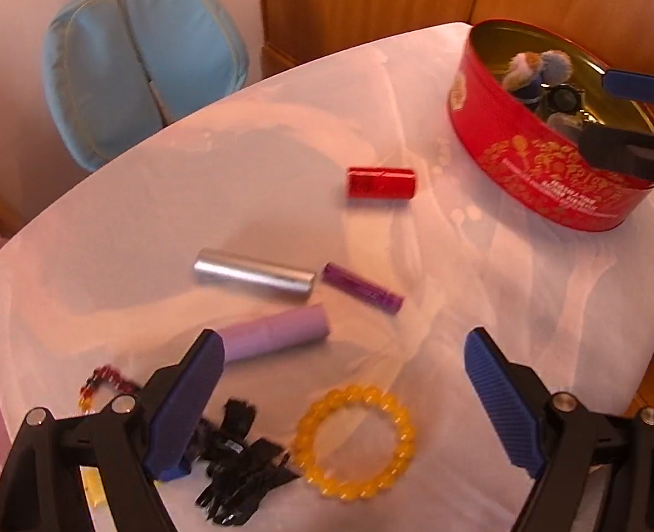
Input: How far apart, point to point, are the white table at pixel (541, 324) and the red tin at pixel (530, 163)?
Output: 13.1 cm
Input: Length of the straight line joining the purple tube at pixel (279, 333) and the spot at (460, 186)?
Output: 19.9 cm
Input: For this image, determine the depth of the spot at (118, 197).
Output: 27.3 cm
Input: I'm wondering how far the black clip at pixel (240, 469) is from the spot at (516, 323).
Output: 21.2 cm
